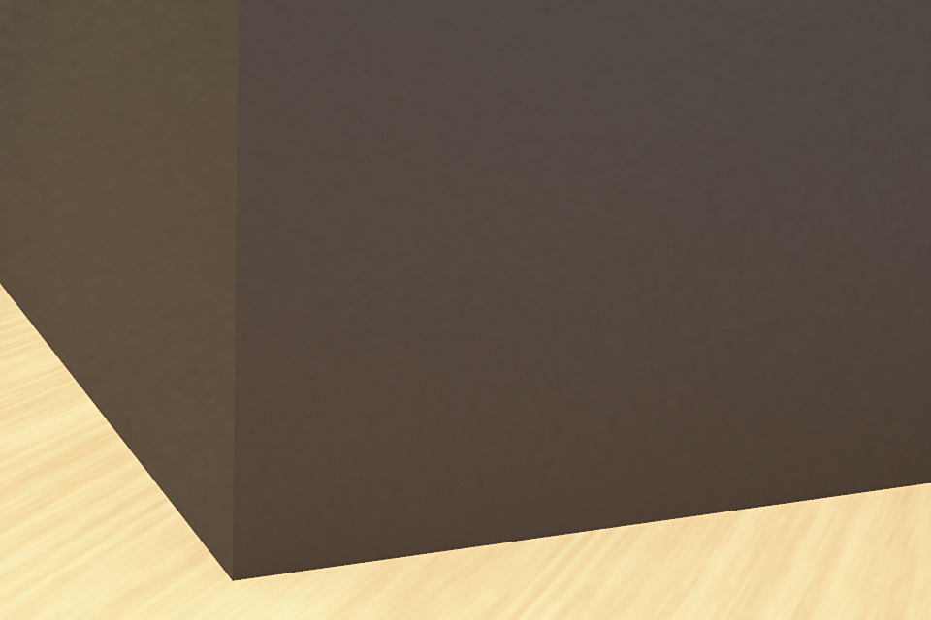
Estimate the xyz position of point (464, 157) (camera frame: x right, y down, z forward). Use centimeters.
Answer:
(0.0, -2.3, 24.2)

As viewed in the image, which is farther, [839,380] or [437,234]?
[839,380]

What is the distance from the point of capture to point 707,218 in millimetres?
264

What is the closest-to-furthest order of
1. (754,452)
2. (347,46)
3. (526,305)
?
(347,46) → (526,305) → (754,452)

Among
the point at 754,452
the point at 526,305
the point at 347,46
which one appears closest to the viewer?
the point at 347,46

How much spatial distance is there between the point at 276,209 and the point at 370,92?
0.071 feet

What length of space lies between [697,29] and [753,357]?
0.057 m

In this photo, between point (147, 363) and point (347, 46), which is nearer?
point (347, 46)

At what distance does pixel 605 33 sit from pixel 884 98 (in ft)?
0.182

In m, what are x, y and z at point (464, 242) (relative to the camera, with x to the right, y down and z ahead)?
(0.000, -0.010, 0.246)

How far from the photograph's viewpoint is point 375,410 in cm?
24.6

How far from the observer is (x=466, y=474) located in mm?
256

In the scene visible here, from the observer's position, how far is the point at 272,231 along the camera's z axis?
232 mm

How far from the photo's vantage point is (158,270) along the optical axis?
0.270 m

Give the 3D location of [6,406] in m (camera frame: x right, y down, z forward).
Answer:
(-0.089, 0.019, 0.318)

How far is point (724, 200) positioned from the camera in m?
0.264

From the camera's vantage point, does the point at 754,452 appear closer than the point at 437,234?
No

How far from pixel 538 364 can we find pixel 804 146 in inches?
2.28

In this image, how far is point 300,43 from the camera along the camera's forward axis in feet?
0.746

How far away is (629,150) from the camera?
0.834ft

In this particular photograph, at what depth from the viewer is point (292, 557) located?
9.70 inches

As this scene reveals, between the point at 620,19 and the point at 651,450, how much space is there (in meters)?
0.071

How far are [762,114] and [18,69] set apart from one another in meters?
0.186
